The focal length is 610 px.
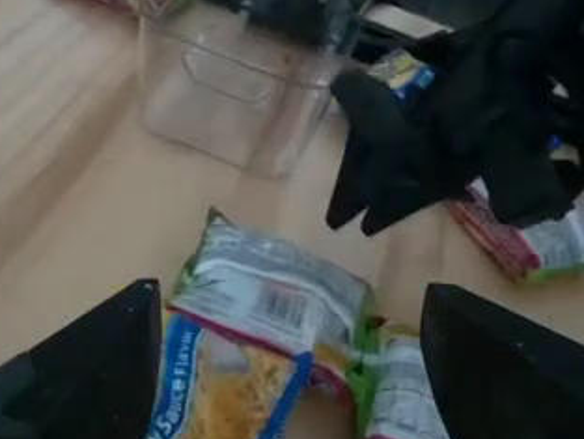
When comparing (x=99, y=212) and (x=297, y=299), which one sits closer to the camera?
(x=297, y=299)

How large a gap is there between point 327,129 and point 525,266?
21.8 centimetres

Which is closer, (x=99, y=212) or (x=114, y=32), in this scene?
(x=99, y=212)

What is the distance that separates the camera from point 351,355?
0.38 meters

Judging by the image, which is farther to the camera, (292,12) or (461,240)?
(292,12)

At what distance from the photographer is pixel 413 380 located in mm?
366

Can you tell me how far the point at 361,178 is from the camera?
15.06 inches

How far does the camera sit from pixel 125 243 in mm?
425

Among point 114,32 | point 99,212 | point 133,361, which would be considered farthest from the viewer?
point 114,32

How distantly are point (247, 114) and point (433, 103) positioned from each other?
0.527 ft

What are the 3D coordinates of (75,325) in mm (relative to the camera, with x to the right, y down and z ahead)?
(-30, 15, 83)

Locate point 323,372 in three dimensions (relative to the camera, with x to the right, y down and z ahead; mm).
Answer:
(18, 90, 358)

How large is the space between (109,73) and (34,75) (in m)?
0.07

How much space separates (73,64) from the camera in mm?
550

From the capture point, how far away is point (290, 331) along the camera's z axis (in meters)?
0.35

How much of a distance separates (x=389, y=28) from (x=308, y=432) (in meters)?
0.55

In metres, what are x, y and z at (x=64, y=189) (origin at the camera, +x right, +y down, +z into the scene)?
(-0.171, -0.022, 0.441)

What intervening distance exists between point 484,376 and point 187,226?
38.4cm

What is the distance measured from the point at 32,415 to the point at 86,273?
1.169ft

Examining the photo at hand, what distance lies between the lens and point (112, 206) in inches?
17.51

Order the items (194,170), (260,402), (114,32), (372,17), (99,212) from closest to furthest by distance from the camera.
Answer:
(260,402)
(99,212)
(194,170)
(114,32)
(372,17)

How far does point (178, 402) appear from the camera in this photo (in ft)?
0.99

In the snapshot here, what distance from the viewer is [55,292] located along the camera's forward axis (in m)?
0.38
